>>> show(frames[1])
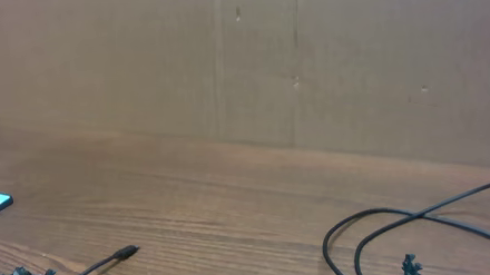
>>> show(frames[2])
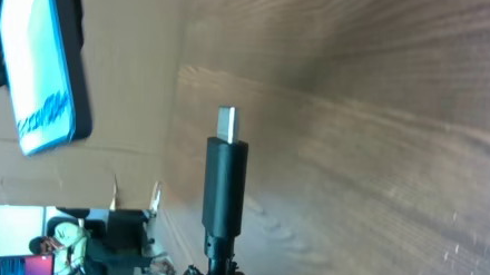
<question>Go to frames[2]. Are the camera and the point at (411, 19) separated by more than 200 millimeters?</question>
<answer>Yes.</answer>
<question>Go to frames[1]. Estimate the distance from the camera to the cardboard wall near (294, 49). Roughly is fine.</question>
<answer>Around 605 millimeters.</answer>
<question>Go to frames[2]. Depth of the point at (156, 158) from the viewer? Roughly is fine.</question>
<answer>Estimated at 886 millimeters.</answer>
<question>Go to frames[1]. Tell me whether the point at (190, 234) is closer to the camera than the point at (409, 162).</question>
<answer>Yes.</answer>
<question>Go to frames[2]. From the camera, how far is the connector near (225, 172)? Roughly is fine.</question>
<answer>Maybe 85 millimeters.</answer>
